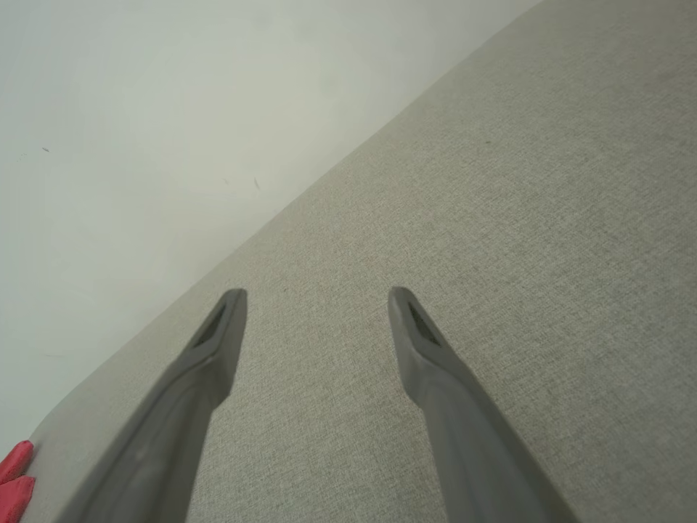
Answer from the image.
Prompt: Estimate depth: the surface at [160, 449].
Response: 2.3 in

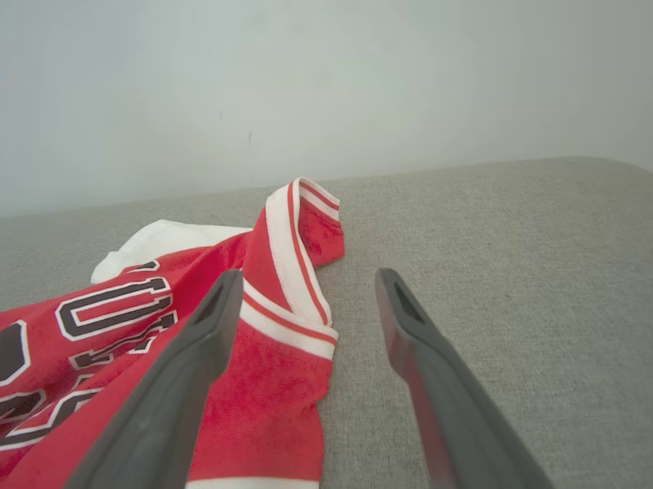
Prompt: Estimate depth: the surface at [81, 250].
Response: 9.8 in

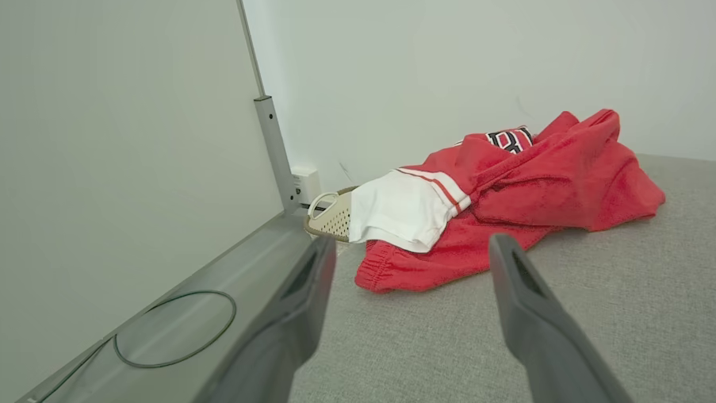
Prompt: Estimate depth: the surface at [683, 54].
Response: 19.4 in

